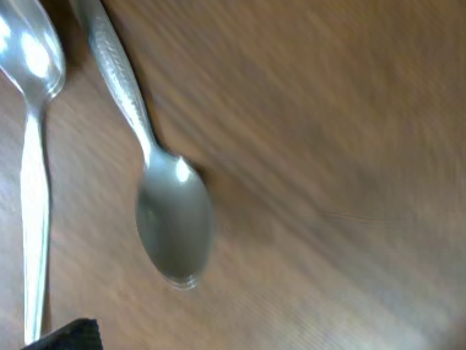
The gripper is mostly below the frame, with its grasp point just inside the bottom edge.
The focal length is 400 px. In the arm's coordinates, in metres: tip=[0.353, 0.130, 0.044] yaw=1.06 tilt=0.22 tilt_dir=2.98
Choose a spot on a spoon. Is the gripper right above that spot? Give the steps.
Spoon: at (12, 23)
Where the gripper would land: (301, 252)
Gap right in the picture ≈ -0.091 m
Gap up in the picture ≈ 0.077 m
Picture right, in the arm's axes = (cos(yaw), sin(yaw)) = (cos(1.06), sin(1.06)) = (0.489, 0.872)
Picture up, in the arm's axes = (-sin(yaw), cos(yaw)) = (-0.872, 0.489)
Move = gap right · picture right + gap up · picture up = -0.091 · (0.489, 0.872) + 0.077 · (-0.872, 0.489) = (-0.112, -0.042) m
Goal = tip + move = (0.353, 0.130) + (-0.112, -0.042) = (0.241, 0.088) m
Distance to move = √((-0.112)² + (-0.042)²) = 0.120 m
Lined up (within 0.02 m)? 0.120 ≥ 0.02, so no
